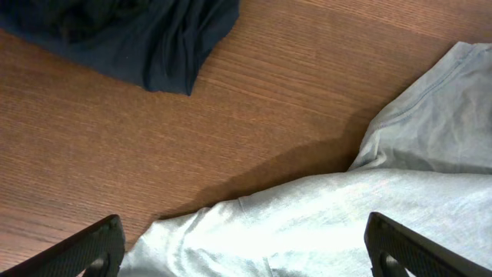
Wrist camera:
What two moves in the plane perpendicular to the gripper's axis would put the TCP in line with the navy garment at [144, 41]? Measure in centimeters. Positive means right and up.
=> -8.0, 5.5
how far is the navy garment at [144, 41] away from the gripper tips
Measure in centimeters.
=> 16.8
